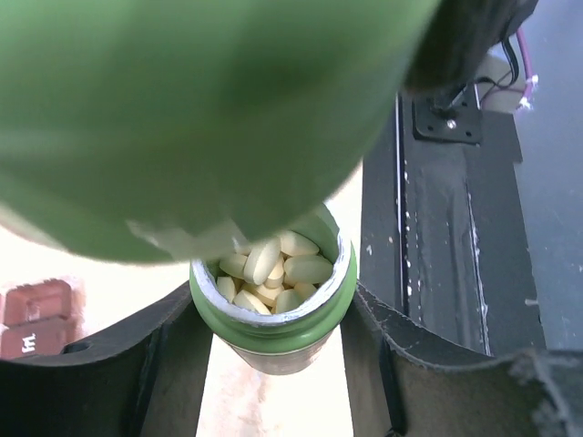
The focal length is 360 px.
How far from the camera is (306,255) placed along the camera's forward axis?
12.6 centimetres

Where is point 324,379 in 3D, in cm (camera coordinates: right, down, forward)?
(2.0, 11.8, 26.4)

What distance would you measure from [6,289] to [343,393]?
26.9cm

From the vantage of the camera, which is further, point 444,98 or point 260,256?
point 444,98

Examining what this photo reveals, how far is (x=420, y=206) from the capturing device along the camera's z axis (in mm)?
331

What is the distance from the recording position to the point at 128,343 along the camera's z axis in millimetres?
75

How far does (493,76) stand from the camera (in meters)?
0.41

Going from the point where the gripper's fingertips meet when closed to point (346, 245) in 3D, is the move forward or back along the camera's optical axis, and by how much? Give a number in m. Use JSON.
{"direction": "back", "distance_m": 0.047}

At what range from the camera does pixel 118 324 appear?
0.09 meters

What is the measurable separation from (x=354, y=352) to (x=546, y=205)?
327 mm

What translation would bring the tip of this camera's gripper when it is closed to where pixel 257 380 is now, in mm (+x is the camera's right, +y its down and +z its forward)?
(-21, 92, 111)

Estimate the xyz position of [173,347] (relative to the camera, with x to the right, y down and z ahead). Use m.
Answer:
(-0.032, 0.033, 0.091)

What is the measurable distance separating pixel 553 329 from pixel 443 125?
8.35 inches

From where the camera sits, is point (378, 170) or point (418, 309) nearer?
point (418, 309)

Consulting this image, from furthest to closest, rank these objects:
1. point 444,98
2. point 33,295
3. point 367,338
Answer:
1. point 444,98
2. point 33,295
3. point 367,338

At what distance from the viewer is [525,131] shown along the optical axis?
37.7cm

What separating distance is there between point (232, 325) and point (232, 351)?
186 mm

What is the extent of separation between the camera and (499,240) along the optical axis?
31.8cm

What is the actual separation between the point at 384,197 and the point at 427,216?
0.04 m

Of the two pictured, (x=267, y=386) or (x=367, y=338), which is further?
(x=267, y=386)

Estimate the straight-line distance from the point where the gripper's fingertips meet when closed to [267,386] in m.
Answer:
0.15

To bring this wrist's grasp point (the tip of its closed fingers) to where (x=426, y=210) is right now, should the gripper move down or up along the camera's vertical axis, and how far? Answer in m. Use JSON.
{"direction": "up", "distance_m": 0.034}

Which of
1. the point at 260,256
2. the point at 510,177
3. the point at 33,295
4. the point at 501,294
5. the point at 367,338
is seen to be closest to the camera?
the point at 367,338

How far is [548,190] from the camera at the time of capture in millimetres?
346

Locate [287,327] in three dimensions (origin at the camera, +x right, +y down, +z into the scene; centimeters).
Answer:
(-0.3, 2.8, 9.5)

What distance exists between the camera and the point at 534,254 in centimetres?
31.5
